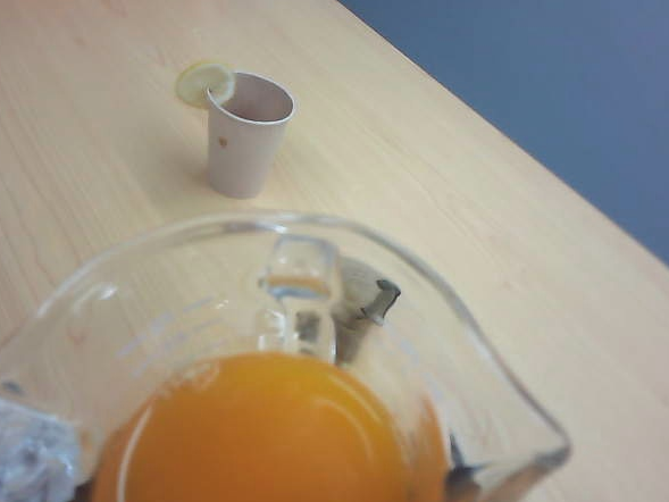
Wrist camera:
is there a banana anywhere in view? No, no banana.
What's the camera-distance offset of point x=592, y=277 beyond the lemon slice at x=206, y=83? Give it in centimeters. Format: JSON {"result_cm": 13.8}
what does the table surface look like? It has a light wood-grain look.
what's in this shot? A clear jug of orange liquid is up close, with a pale cup with a lemon slice on its rim standing behind it on a light wood-look table.
